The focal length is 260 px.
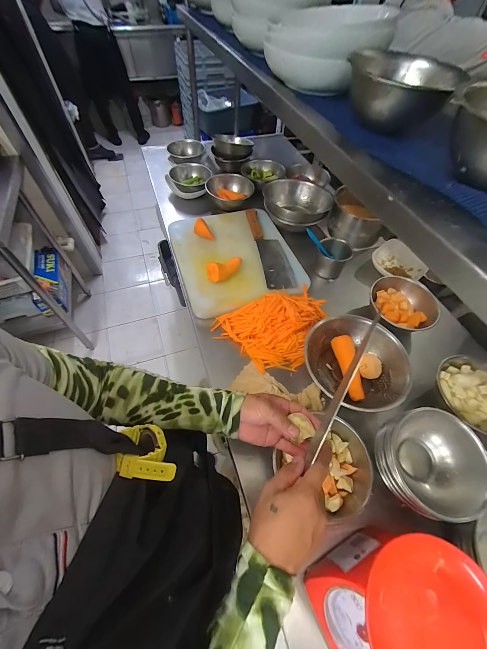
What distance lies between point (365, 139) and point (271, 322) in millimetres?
380

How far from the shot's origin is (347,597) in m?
0.370

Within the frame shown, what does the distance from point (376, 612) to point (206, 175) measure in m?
1.150

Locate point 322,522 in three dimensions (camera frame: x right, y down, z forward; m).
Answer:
(0.087, 0.217, 0.286)

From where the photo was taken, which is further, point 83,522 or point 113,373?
point 113,373

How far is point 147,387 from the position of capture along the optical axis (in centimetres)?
41.5

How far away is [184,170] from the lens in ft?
3.182

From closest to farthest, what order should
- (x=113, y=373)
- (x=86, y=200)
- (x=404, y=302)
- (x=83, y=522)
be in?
1. (x=83, y=522)
2. (x=113, y=373)
3. (x=404, y=302)
4. (x=86, y=200)

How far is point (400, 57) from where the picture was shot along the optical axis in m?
0.376

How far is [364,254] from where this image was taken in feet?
2.808

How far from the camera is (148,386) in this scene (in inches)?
16.52

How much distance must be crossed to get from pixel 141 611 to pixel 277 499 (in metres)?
0.154

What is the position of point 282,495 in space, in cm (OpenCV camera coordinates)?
(4.5, 19.7, 30.1)

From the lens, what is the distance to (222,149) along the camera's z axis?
3.332 feet

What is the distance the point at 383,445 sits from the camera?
471mm

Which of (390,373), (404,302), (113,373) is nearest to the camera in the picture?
(113,373)

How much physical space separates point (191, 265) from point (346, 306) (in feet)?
1.559

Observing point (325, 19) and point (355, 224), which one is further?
point (355, 224)

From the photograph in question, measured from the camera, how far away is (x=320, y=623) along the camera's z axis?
1.278ft

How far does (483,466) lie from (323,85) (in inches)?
25.54

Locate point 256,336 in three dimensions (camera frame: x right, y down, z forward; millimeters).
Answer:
(32, 29, 636)

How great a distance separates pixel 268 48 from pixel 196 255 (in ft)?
1.578

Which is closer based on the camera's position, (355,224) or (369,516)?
(369,516)
